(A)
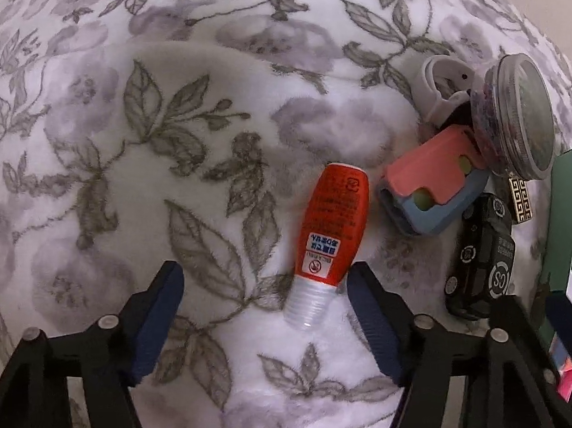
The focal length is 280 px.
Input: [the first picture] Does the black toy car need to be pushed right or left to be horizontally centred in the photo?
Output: left
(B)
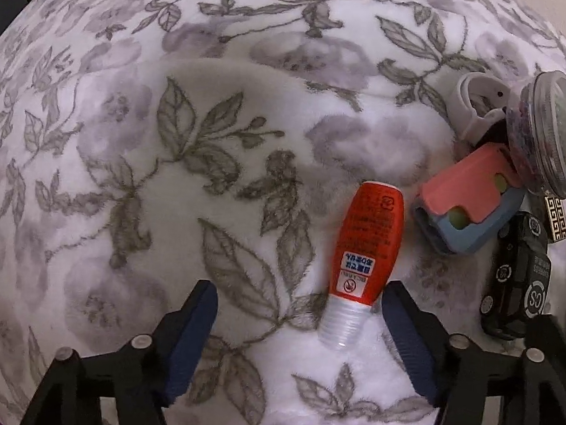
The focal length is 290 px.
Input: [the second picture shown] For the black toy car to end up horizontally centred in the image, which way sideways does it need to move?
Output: left
